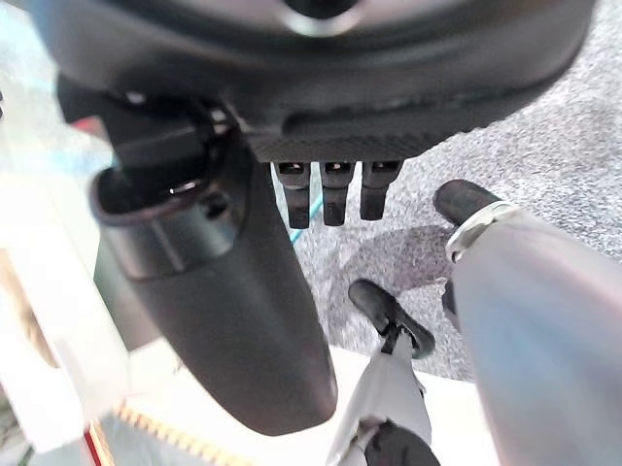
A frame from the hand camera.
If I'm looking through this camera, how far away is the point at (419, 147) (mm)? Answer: 80 mm.
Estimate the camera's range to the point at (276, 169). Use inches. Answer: 4.9 in.
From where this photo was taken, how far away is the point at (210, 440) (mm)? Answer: 952 mm.
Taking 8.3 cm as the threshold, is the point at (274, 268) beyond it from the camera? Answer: No.
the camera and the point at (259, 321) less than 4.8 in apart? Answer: Yes.
